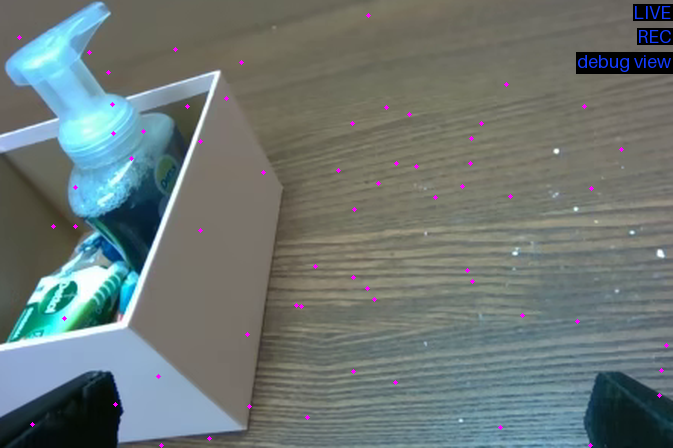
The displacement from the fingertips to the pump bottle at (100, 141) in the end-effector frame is 126 mm left, 4 mm up and 172 mm forward.
